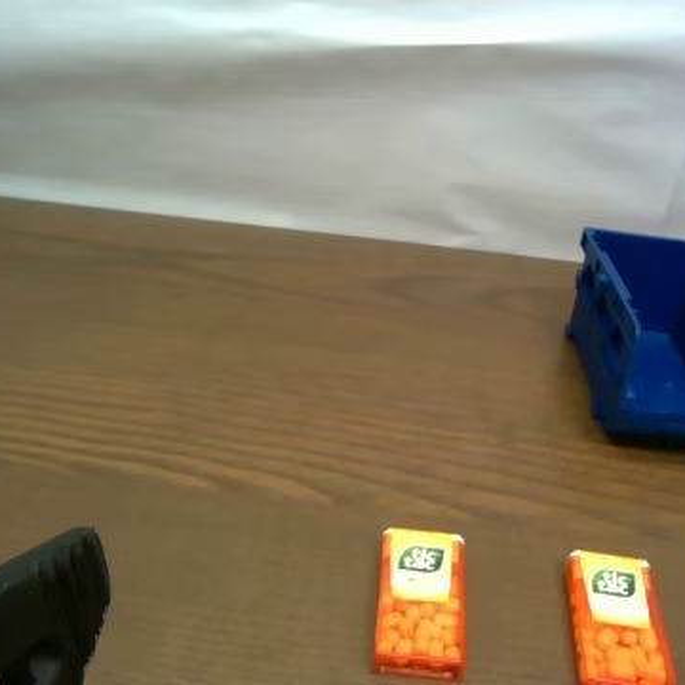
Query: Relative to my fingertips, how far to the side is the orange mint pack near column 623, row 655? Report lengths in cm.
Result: Estimate: 8.7 cm right.
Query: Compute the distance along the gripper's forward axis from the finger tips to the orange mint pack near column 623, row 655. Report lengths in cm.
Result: 10.1 cm ahead.
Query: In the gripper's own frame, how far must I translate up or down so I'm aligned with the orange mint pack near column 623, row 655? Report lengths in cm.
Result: It's 14.9 cm down in the gripper's frame.
